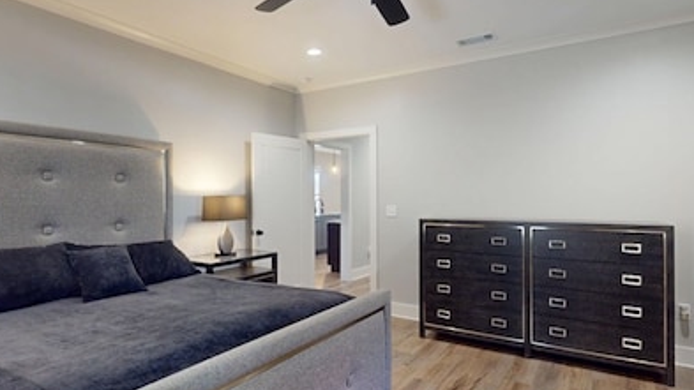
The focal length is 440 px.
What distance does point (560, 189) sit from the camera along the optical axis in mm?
3907

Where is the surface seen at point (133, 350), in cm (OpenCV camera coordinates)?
(-75, 54, 148)

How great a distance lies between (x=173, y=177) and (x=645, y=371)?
3.88 metres

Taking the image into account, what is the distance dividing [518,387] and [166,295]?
2332mm

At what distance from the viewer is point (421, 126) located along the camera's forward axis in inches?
179

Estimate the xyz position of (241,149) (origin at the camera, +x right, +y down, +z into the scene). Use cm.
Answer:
(-110, -47, 446)

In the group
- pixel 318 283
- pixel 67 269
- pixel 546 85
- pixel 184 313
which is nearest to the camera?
pixel 184 313

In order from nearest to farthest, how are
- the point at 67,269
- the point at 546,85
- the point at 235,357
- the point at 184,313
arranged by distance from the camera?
the point at 235,357
the point at 184,313
the point at 67,269
the point at 546,85

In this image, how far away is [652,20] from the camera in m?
3.51

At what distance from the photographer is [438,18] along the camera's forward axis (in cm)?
337

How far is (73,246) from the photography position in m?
2.71

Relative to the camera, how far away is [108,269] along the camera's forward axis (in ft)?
8.09

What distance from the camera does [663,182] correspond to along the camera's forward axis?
3.54m

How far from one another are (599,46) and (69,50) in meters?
4.06

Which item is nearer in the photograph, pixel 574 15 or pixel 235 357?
pixel 235 357

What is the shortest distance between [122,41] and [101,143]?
86 cm

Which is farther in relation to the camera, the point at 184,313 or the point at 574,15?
the point at 574,15

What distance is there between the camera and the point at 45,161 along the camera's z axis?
274cm

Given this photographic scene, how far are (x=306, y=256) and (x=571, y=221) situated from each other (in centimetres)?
270

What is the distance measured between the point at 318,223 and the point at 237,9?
20.8 feet

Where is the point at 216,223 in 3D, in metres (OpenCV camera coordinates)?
(-1.26, 0.27, 4.14)

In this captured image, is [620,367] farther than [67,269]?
Yes

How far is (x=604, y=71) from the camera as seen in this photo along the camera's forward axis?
12.3 feet
